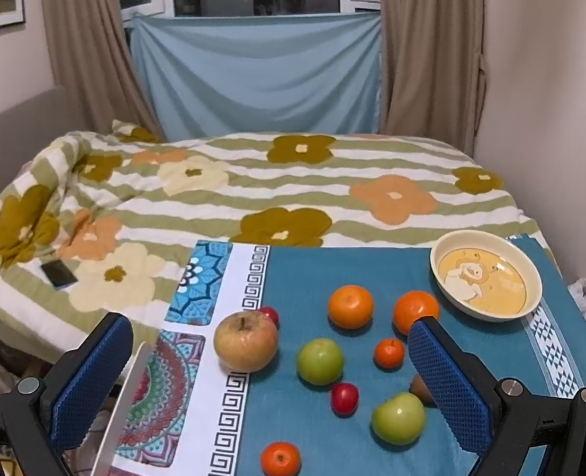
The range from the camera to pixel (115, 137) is 1530 mm.
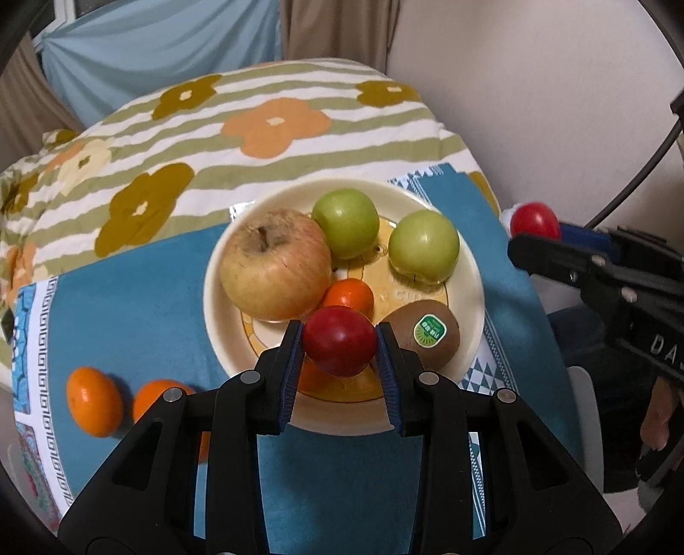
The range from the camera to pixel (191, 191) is 484 mm.
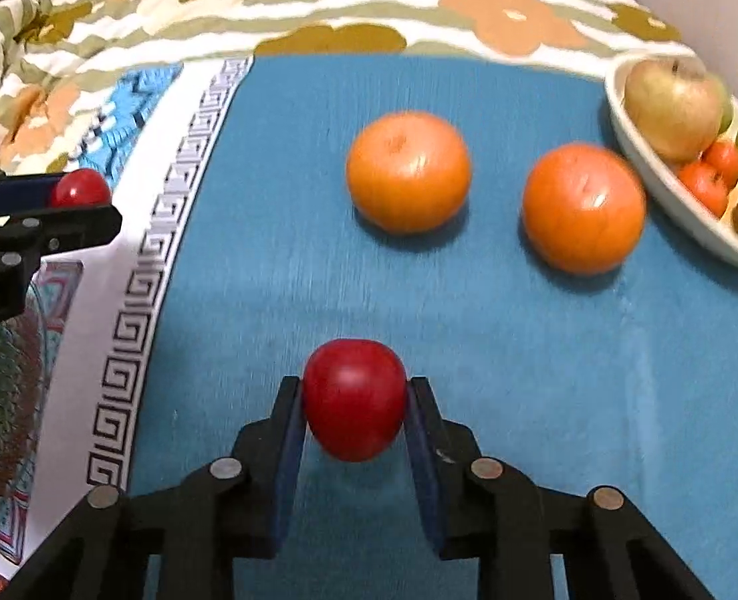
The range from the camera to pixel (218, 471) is 73 mm.
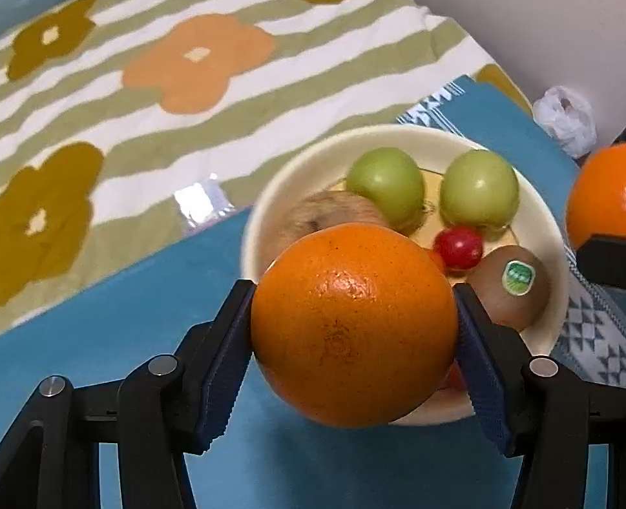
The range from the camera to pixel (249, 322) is 105 mm.
